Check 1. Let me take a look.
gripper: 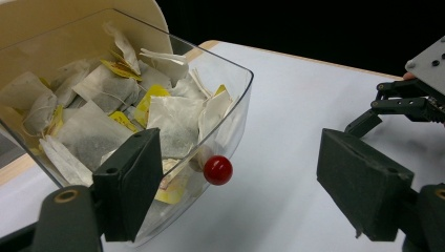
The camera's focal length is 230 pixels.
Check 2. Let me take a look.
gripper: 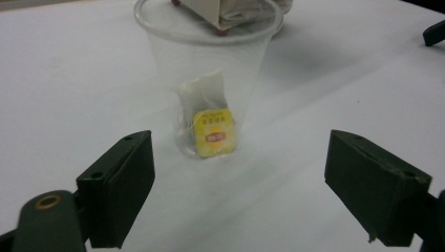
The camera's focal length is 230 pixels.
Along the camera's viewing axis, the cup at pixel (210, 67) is 0.100 metres out.
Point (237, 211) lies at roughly 0.138 metres from the camera.
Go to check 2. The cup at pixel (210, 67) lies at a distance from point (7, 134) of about 0.169 metres.
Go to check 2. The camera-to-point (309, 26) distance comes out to 0.333 metres.
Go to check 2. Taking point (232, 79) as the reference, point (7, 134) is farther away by 0.056 metres.
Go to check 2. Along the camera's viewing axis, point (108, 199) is 0.064 metres out.
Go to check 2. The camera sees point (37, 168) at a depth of 0.149 metres.
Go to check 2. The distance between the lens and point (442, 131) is 0.199 metres.
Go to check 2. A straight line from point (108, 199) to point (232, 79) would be 0.073 metres long.
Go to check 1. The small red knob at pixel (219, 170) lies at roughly 0.128 metres from the camera.
